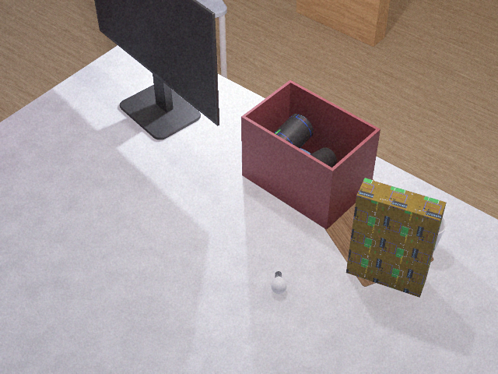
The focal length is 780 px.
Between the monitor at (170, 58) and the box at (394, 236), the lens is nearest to the box.
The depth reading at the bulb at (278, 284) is 6.2 feet.
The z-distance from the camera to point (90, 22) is 13.6 feet.
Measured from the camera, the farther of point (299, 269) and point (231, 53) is point (231, 53).
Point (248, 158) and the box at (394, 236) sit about 1.7 feet from each other.
